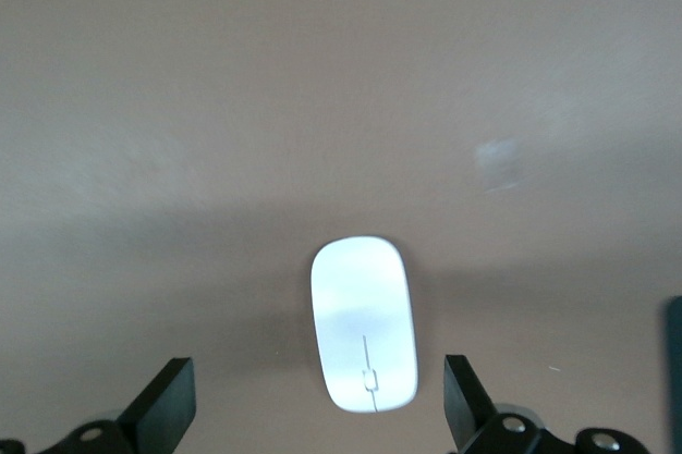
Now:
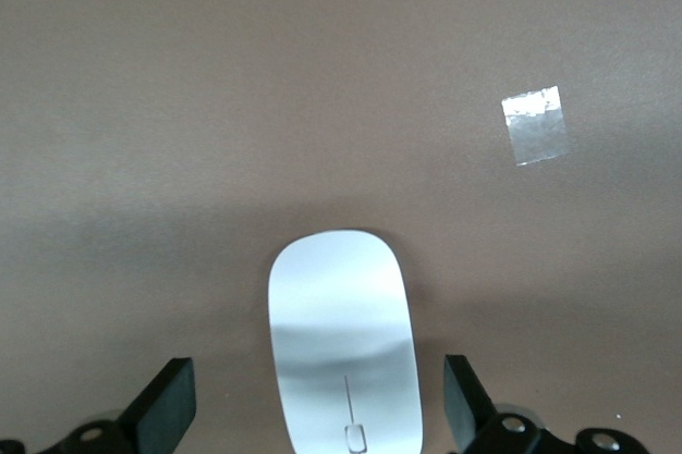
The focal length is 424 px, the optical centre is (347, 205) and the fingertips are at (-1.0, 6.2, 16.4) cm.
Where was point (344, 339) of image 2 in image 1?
[364, 312]
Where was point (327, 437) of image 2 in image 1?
[350, 378]
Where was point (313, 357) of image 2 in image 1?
[342, 323]
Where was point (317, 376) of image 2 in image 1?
[345, 335]
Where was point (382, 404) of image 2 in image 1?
[389, 354]
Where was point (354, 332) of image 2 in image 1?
[371, 307]
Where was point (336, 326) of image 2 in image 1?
[358, 301]
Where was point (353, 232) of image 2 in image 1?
[369, 238]
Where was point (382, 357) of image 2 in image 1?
[390, 322]
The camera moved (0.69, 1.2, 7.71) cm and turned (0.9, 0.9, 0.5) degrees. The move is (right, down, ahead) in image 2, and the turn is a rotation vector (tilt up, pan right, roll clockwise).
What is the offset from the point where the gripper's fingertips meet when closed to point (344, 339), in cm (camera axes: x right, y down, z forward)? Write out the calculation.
In image 1: (364, 312)
Lens distortion: small
Corrected for the turn = (364, 312) rotated by (-0.9, -0.9, -0.5) degrees = (358, 319)
Shift in y = 319 - 339 = -20 px
Pixels from centre = 319 - 205 = 114 px
Depth = (focal length · move down - pixels from centre · move ahead) / shift = (424 · 1.2 - 114 · 7.71) / (-20) = (508.8 - 878.94) / (-20) = -370.14 / (-20) = 18.5 cm
Right of the camera = (x - centre x) · depth / focal length = (344 - 347) · 18.5 / 424 = -0.1 cm
Down from the camera = (y - centre y) · depth / focal length = (339 - 205) · 18.5 / 424 = 5.8 cm
Offset = (right, down, depth) - fingertips = (-0.1, 5.8, 18.5) - (-1.0, 6.2, 16.4) = (0.9, -0.4, 2.1) cm
If I closed now, would that point be between the fingertips? no
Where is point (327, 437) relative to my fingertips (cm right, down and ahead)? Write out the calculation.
In image 1: (350, 378)
Lens distortion: small
Corrected for the turn = (350, 378) rotated by (-0.9, -0.9, -0.5) degrees = (345, 386)
Shift in y = 386 - 437 = -51 px
Pixels from centre = 386 - 205 = 181 px
Depth = (focal length · move down - pixels from centre · move ahead) / shift = (424 · 1.2 - 181 · 7.71) / (-51) = (508.8 - 1395.51) / (-51) = -886.71 / (-51) = 17.4 cm
Right of the camera = (x - centre x) · depth / focal length = (327 - 347) · 17.4 / 424 = -0.8 cm
Down from the camera = (y - centre y) · depth / focal length = (437 - 205) · 17.4 / 424 = 9.5 cm
Offset = (right, down, depth) - fingertips = (-0.8, 9.5, 17.4) - (-1.0, 6.2, 16.4) = (0.2, 3.3, 1.0) cm
If I closed now, would that point be between the fingertips? no
